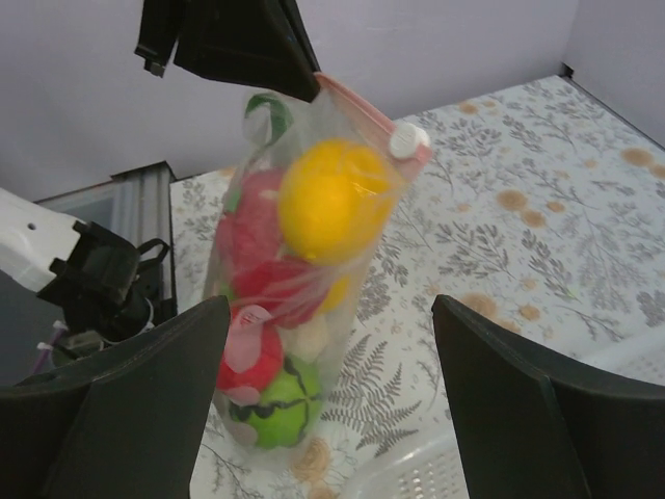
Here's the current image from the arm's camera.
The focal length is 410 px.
**Question:** How far does the hand have to reach forward to get level with the yellow plastic lemon seen at (340, 191)? I need it in centimetres. Roughly is fine. Leave out the unit.
**Answer:** 8

**Question:** Sighting down the gripper, is the yellow plastic lemon seen at (340, 191) within 3 cm of that line?
**Answer:** yes

